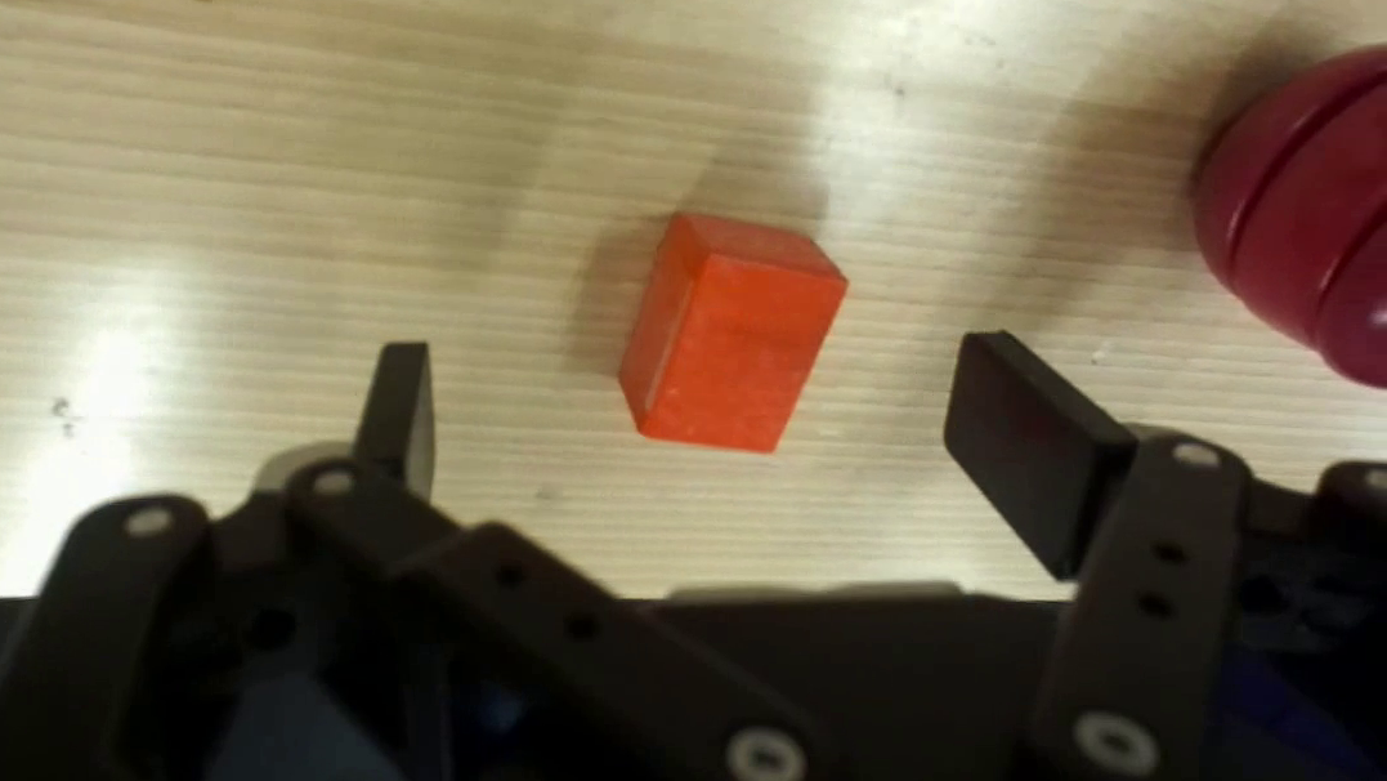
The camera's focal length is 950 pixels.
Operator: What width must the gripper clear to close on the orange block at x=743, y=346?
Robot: 3.6 cm, roughly.
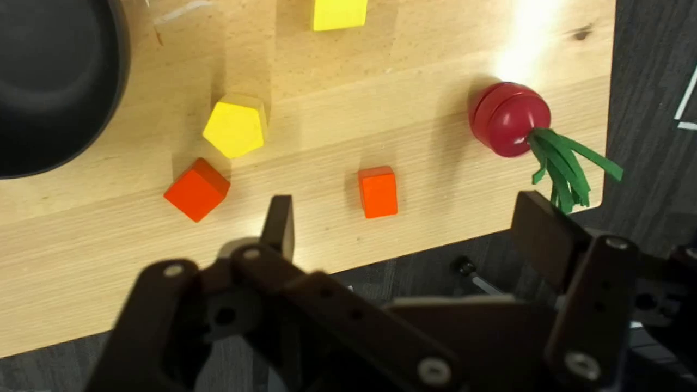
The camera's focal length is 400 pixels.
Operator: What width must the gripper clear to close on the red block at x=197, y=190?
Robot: 4.4 cm, roughly.
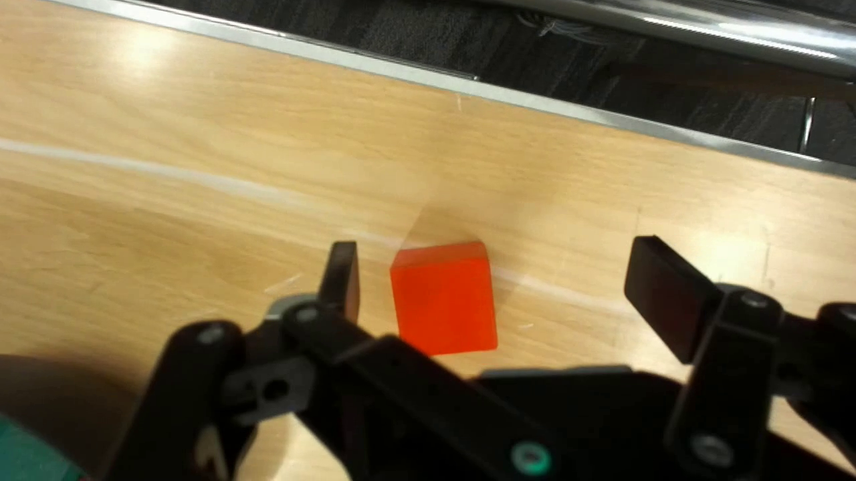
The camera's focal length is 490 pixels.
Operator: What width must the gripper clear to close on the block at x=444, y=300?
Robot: 3.9 cm, roughly.
